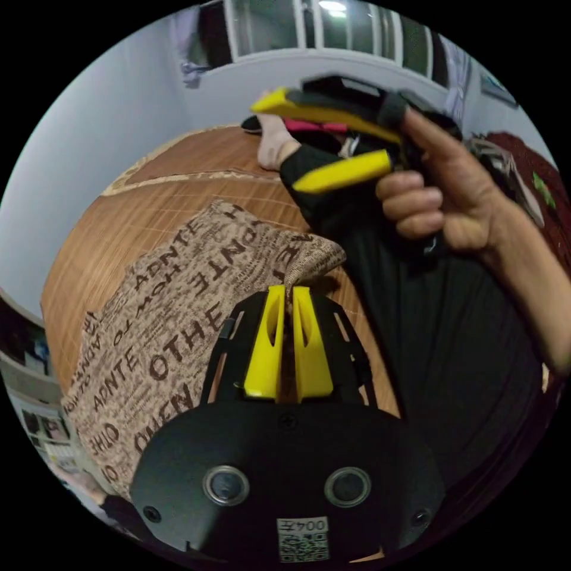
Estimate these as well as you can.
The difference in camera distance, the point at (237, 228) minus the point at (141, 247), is -5.5 cm.
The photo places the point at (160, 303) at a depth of 26.8 cm.
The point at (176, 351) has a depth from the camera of 22.2 cm.
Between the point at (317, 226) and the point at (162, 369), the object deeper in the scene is the point at (317, 226).
